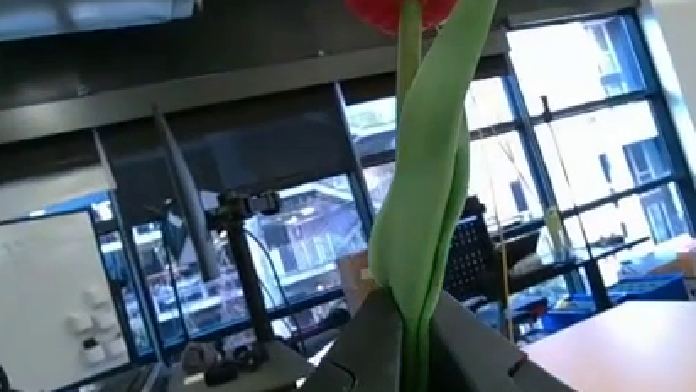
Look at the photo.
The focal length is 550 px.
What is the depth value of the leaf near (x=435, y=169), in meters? 0.091
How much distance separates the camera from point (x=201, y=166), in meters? 3.355
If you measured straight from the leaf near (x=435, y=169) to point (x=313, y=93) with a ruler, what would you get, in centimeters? 370.7
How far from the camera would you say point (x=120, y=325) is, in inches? 112.4
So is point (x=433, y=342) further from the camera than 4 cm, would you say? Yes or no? yes
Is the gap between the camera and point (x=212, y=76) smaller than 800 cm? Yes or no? yes
